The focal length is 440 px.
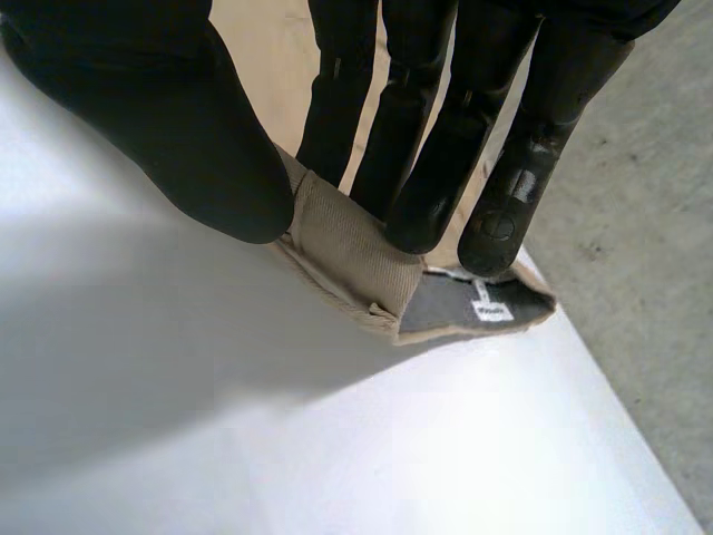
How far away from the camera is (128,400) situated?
0.411 feet

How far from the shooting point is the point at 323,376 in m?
0.189

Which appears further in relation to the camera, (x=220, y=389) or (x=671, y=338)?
(x=671, y=338)

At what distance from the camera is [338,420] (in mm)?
182

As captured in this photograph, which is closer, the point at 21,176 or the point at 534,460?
the point at 21,176

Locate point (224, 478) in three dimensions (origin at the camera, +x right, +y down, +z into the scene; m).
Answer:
(-0.039, 0.066, 0.134)

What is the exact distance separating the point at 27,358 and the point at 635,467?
55.1 centimetres

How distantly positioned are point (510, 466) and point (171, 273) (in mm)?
224

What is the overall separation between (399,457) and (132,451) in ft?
0.385

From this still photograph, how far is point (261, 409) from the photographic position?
15.8cm

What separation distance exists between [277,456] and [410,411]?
0.281ft

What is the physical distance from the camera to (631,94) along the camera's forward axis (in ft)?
1.735

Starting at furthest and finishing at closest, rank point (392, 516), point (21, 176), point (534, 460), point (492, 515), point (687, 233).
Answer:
point (687, 233) → point (534, 460) → point (492, 515) → point (392, 516) → point (21, 176)

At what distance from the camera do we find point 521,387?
33.6 cm

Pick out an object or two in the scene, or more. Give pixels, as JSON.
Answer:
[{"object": "waistband", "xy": [345, 250]}]

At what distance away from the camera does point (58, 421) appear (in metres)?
0.110

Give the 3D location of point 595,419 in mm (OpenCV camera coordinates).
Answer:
(246, 158, 441)

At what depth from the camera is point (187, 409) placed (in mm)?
138
